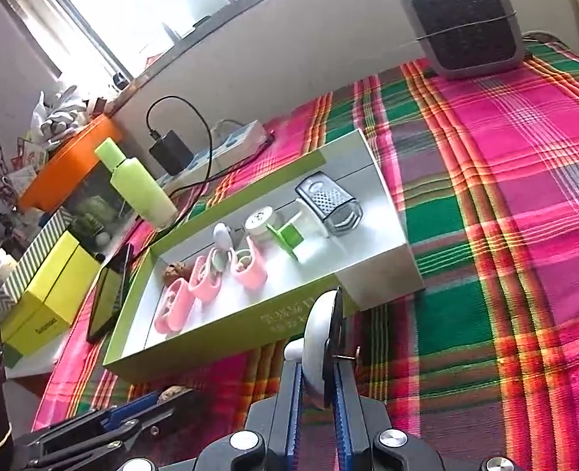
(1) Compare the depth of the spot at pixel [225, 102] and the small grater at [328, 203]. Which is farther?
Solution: The spot at pixel [225, 102], by depth.
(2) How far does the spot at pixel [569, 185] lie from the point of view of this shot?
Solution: 16.0 cm or so.
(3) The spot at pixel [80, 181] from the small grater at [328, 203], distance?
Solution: Around 56.5 cm.
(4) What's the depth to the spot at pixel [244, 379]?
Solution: The spot at pixel [244, 379] sits about 19.4 cm away.
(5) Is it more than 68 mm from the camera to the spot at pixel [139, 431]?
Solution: Yes.
